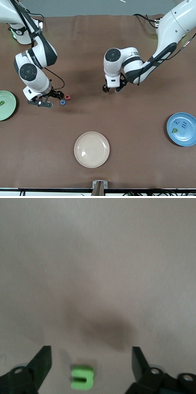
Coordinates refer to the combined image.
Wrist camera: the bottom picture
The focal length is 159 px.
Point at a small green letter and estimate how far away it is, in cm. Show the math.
Position in the image: (82, 378)
Edges: (71, 377), (93, 378)
Size in the image = sqrt((93 - 71)**2 + (378 - 377)**2) = 22 px
True size ~ 2.4 cm
Distance = focal length * true size / size in the image = 159 * 2.4 / 22 = 17.3 cm
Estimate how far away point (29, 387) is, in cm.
8.4
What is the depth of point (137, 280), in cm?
15.4
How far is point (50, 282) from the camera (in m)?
0.158
